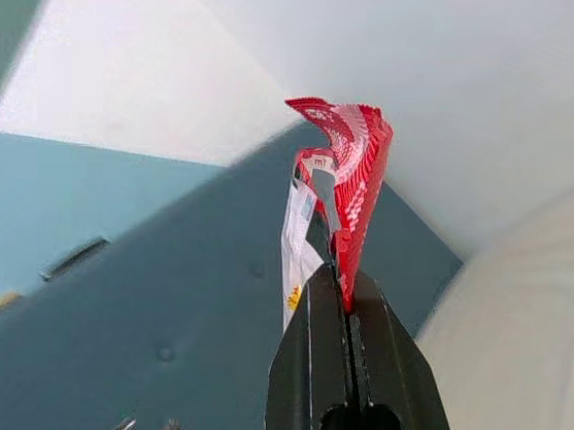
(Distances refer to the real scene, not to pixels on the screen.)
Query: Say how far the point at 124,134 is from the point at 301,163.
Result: 872 mm
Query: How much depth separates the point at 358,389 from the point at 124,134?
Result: 857 mm
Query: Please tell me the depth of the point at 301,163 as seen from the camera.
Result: 145 mm
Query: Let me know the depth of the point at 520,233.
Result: 822 mm
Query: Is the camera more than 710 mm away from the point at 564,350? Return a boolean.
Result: False
